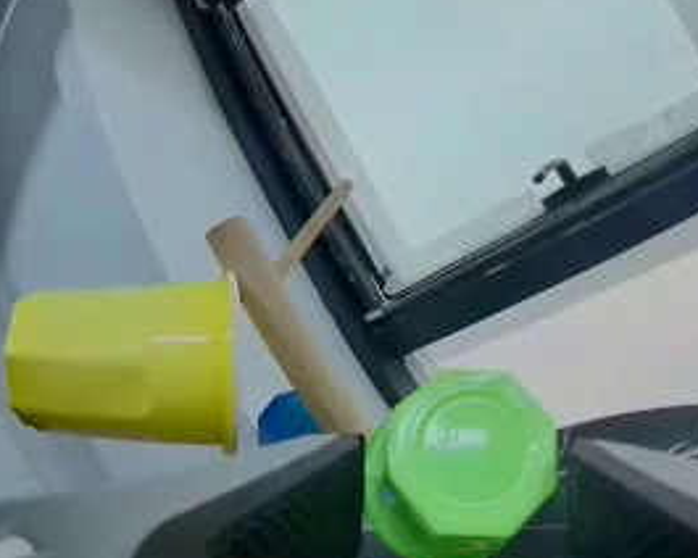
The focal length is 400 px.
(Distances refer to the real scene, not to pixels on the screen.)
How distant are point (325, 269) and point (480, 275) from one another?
27.7cm

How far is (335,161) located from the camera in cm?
78.4

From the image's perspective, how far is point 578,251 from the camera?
1.743 feet

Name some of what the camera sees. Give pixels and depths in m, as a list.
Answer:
- yellow cup [122, 364]: 0.130 m
- green cup [459, 472]: 0.099 m

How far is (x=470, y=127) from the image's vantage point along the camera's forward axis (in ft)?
2.085

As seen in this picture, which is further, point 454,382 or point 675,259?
point 675,259

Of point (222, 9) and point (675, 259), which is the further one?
point (222, 9)

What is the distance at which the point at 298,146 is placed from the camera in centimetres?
75.1

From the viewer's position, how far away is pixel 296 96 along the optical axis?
2.565 ft

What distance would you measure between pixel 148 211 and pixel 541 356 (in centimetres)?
67.8

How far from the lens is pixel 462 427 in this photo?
0.102 m

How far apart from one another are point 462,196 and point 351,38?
1.233 ft

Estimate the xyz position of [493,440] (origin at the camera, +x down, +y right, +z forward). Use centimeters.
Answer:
(4.5, 3.7, 9.9)

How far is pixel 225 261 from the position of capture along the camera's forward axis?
0.590ft

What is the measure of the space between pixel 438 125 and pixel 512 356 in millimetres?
451

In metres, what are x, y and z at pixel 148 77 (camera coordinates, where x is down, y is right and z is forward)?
(-0.332, -0.360, 0.635)

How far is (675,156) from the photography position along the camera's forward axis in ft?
1.386

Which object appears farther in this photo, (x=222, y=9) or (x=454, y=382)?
(x=222, y=9)
